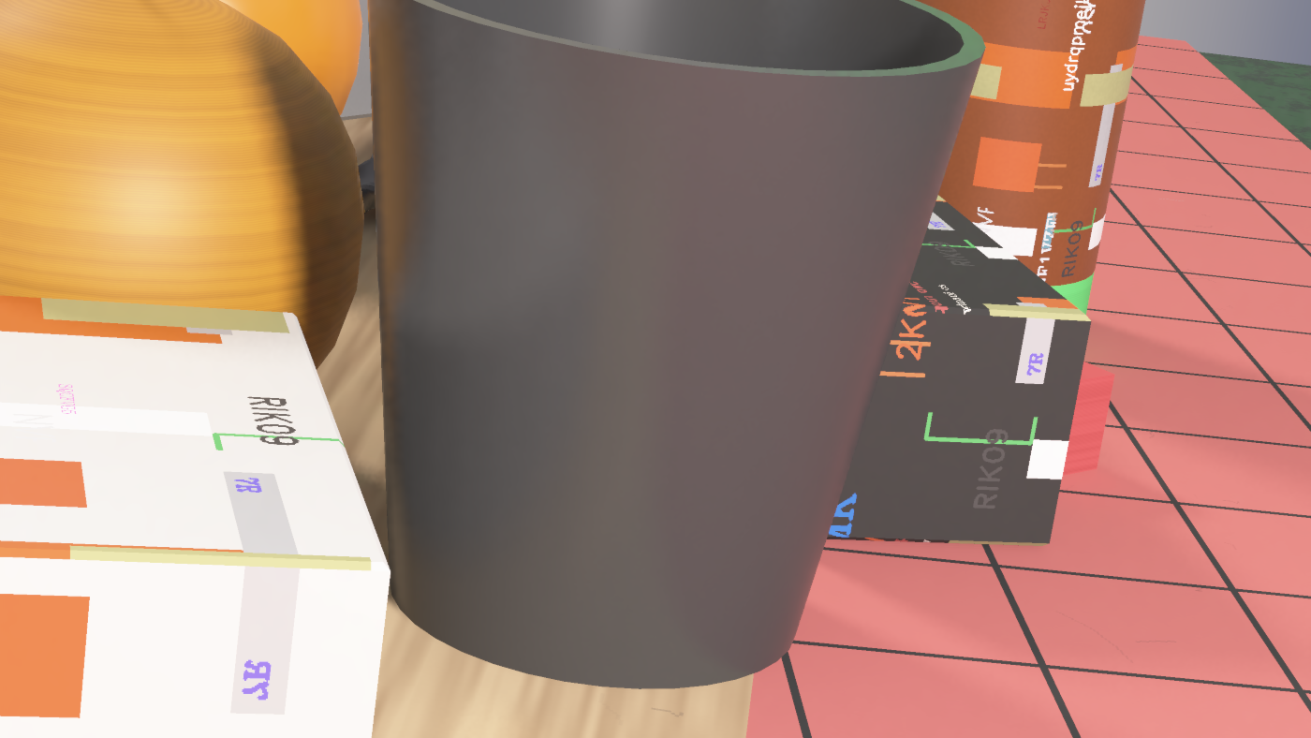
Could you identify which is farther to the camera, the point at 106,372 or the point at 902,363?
the point at 902,363

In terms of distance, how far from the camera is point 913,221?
15.62 inches

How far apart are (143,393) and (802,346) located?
0.09 m

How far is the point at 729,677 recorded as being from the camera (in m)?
0.41

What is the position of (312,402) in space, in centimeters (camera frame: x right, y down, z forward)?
(-4.5, 0.4, 38.5)

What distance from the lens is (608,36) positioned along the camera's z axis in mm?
445

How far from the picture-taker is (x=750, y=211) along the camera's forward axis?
0.38m

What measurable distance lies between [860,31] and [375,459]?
0.11 meters

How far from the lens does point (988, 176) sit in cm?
56.8

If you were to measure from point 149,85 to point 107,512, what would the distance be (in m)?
0.10

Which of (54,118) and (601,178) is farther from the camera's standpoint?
(54,118)

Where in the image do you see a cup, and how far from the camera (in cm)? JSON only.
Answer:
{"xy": [640, 309], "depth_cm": 38.0}

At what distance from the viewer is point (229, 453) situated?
0.36m

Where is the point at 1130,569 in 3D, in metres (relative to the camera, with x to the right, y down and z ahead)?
(0.077, 0.032, 0.478)

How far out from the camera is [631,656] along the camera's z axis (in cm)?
40.3

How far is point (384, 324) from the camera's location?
1.346ft

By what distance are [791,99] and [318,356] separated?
0.358ft

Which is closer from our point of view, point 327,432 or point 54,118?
point 327,432
